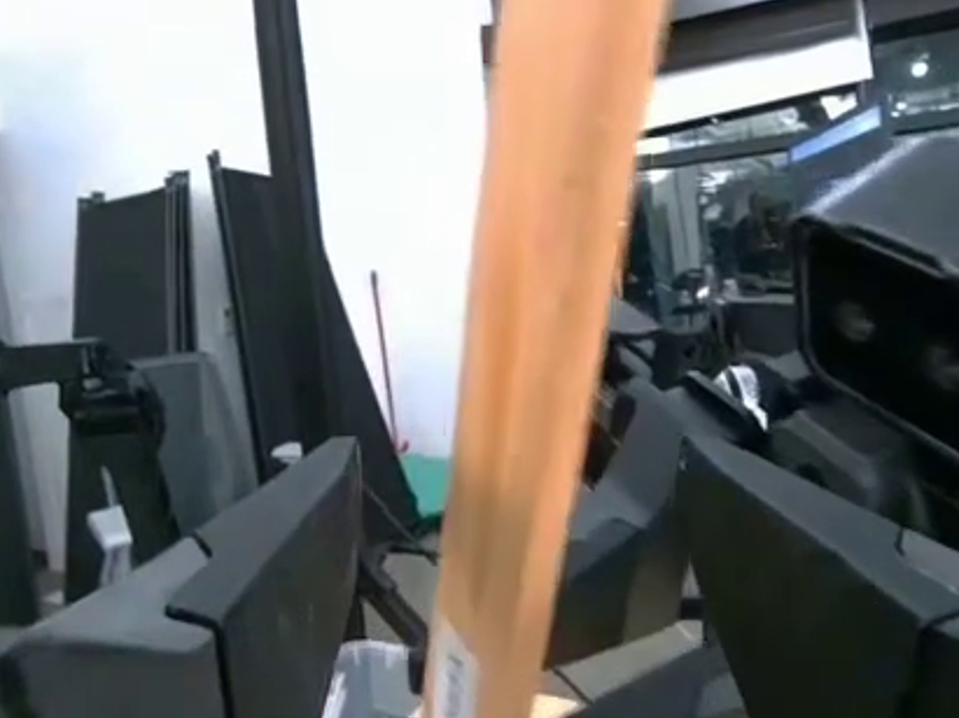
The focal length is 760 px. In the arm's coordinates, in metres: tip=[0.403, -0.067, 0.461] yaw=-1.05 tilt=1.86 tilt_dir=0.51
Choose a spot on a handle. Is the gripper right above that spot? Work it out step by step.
Handle: pixel (551, 313)
Spot straight below the gripper: (542, 645)
Gap right in the picture ≈ 0.000 m
Gap up in the picture ≈ -0.023 m, ignoring height (the point only appears above the landing spot because of the viewpoint)
Picture right, in the arm's axes = (cos(yaw), sin(yaw)) = (cos(-1.05), sin(-1.05)) = (0.498, -0.867)
Picture up, in the arm's axes = (-sin(yaw), cos(yaw)) = (0.867, 0.498)
Move = gap right × picture right + gap up × picture up = 0.000 × (0.498, -0.867) + (-0.023) × (0.867, 0.498) = (-0.020, -0.011) m
Target = tip + move = (0.403, -0.067) + (-0.020, -0.011) = (0.383, -0.078) m
Distance to move = √((-0.020)² + (-0.011)²) = 0.023 m
Lined up (within 0.02 m)? 0.023 ≥ 0.02, so no
